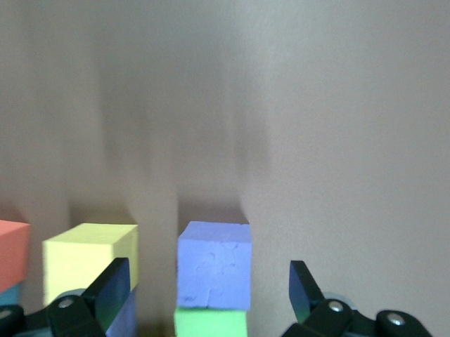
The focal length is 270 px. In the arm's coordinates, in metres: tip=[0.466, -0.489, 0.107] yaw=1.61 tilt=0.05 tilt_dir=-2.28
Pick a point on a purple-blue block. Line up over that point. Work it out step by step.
Purple-blue block: pixel (214, 249)
Going straight down, the gripper lands at: (217, 246)
Offset right in the picture ≈ -0.002 m
Offset up in the picture ≈ -0.002 m
Picture right, in the arm's axes = (cos(yaw), sin(yaw)) = (cos(1.61), sin(1.61)) = (-0.039, 0.999)
Picture up, in the arm's axes = (-sin(yaw), cos(yaw)) = (-0.999, -0.039)
Move = offset right · picture right + offset up · picture up = -0.002 · (-0.039, 0.999) + (-0.002) · (-0.999, -0.039) = (0.002, -0.002) m
Target = tip + move = (0.466, -0.489) + (0.002, -0.002) = (0.468, -0.491) m
Length of the move = √(0.002² + (-0.002)²) = 0.003 m
Lined up before the move (within 0.02 m)? 0.003 < 0.02, so yes
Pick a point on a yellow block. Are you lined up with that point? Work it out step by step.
Yellow block: pixel (77, 254)
Going straight down, the gripper lands at: (217, 246)
Offset right in the picture ≈ -0.117 m
Offset up in the picture ≈ -0.007 m
Picture right, in the arm's axes = (cos(yaw), sin(yaw)) = (cos(1.61), sin(1.61)) = (-0.039, 0.999)
Picture up, in the arm's axes = (-sin(yaw), cos(yaw)) = (-0.999, -0.039)
Move = offset right · picture right + offset up · picture up = -0.117 · (-0.039, 0.999) + (-0.007) · (-0.999, -0.039) = (0.012, -0.117) m
Target = tip + move = (0.466, -0.489) + (0.012, -0.117) = (0.478, -0.606) m
Length of the move = √(0.012² + (-0.117)²) = 0.118 m
Lined up (within 0.02 m)? 0.118 ≥ 0.02, so no
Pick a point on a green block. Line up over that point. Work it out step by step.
Green block: pixel (193, 322)
Going straight down, the gripper lands at: (217, 246)
Offset right in the picture ≈ -0.020 m
Offset up in the picture ≈ -0.061 m
Picture right, in the arm's axes = (cos(yaw), sin(yaw)) = (cos(1.61), sin(1.61)) = (-0.039, 0.999)
Picture up, in the arm's axes = (-sin(yaw), cos(yaw)) = (-0.999, -0.039)
Move = offset right · picture right + offset up · picture up = -0.020 · (-0.039, 0.999) + (-0.061) · (-0.999, -0.039) = (0.062, -0.018) m
Target = tip + move = (0.466, -0.489) + (0.062, -0.018) = (0.528, -0.507) m
Length of the move = √(0.062² + (-0.018)²) = 0.065 m
Lined up before the move (within 0.02 m)? 0.065 ≥ 0.02, so no
